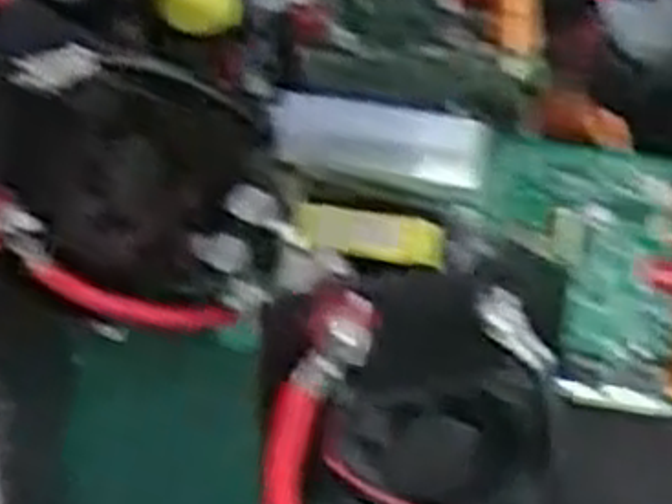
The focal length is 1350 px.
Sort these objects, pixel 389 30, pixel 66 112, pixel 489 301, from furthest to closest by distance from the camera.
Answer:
pixel 389 30 → pixel 66 112 → pixel 489 301

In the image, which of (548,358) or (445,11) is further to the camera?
(445,11)

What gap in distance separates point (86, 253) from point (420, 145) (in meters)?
0.120

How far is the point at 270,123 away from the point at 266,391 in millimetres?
122

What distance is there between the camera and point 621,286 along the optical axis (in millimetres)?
511

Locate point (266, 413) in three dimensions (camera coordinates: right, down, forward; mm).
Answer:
(-21, 50, 425)

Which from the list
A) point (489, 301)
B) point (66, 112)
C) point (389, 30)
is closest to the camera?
point (489, 301)

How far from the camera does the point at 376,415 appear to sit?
1.356 ft

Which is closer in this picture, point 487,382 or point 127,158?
point 487,382

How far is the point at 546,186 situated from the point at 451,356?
0.121 meters

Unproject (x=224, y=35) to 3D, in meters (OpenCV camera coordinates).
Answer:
(-0.044, -0.086, 0.546)

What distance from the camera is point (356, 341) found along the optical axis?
1.345ft

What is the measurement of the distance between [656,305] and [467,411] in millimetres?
122

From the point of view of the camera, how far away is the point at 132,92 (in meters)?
0.482

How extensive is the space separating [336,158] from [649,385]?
14.4 centimetres

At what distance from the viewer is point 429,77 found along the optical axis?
21.33 inches

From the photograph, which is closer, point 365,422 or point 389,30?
point 365,422

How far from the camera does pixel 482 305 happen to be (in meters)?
0.412

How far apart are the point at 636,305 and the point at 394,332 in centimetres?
13.5

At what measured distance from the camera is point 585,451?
486 millimetres

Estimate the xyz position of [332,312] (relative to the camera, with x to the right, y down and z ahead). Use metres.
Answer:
(-0.001, 0.018, 0.408)

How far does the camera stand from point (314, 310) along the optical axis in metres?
0.408

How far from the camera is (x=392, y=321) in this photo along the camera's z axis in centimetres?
41.9
